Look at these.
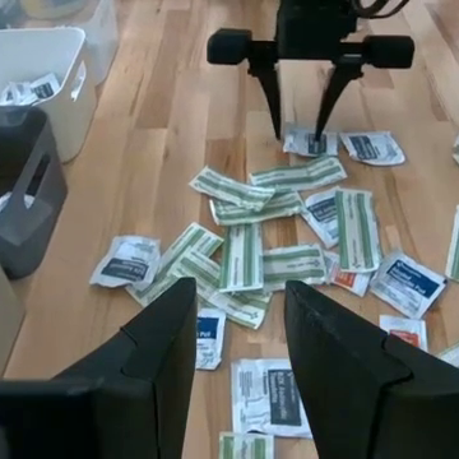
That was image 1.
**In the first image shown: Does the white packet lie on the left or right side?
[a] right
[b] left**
b

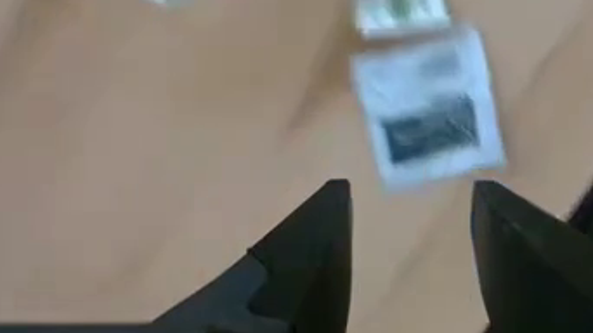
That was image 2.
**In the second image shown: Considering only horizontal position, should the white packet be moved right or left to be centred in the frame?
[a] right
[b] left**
b

